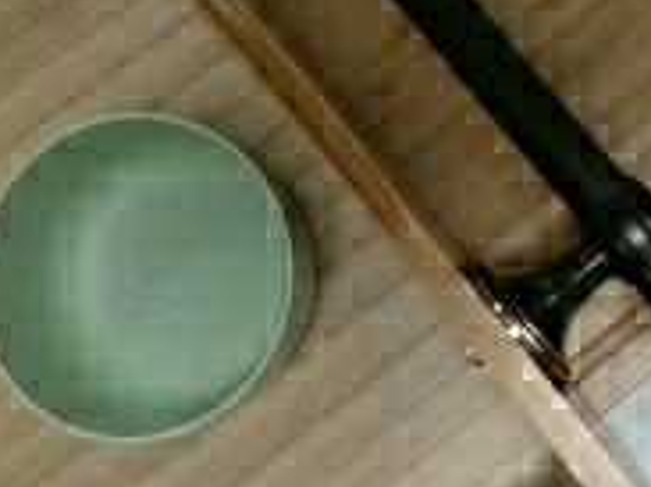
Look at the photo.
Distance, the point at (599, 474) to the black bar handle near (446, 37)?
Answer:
about 5.9 inches
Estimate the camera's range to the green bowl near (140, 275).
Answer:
about 17.2 inches
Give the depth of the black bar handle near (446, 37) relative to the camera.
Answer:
about 14.3 inches
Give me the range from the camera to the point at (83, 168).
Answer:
about 16.6 inches
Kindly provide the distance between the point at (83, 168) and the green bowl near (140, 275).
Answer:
about 1.8 inches
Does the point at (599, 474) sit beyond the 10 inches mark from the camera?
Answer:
yep
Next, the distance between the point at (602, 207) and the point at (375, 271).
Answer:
about 4.2 inches
